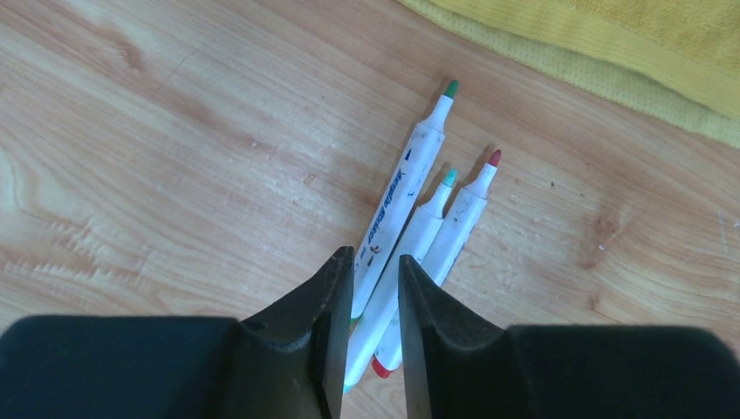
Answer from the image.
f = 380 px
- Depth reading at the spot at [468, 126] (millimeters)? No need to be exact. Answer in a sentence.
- It's about 155mm away.
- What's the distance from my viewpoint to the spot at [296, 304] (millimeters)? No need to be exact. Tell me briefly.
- 89mm.
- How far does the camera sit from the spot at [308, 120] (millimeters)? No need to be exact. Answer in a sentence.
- Its depth is about 154mm.
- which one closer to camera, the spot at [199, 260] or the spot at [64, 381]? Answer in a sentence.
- The spot at [64, 381] is closer to the camera.
